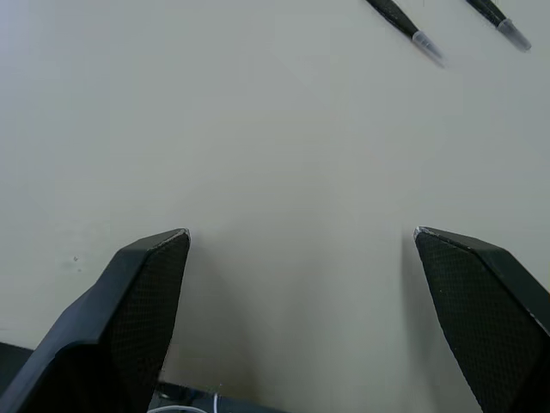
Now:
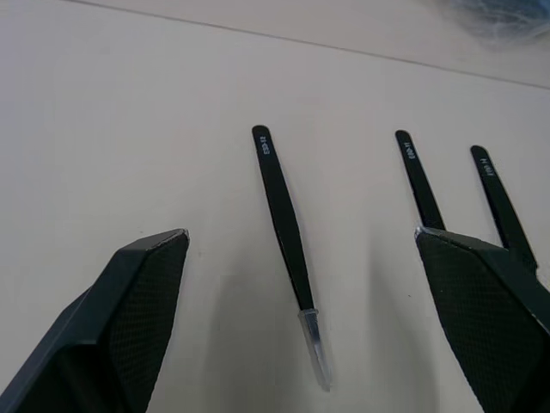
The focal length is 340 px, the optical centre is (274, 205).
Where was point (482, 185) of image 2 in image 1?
out of view
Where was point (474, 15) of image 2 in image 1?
out of view
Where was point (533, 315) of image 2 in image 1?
on the gripper
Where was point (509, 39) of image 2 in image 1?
out of view
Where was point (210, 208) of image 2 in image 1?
out of view
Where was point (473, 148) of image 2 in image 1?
out of view
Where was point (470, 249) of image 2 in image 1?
on the gripper
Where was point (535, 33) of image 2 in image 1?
out of view
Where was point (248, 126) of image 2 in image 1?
out of view
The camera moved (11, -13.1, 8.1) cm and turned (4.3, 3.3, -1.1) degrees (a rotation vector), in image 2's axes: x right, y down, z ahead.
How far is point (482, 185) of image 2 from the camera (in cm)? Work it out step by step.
Same point in image 1: out of view, so can't triangulate
Depth ≈ 17.9 cm
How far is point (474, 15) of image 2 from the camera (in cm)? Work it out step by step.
Same point in image 1: out of view, so can't triangulate
Depth ≈ 28.4 cm
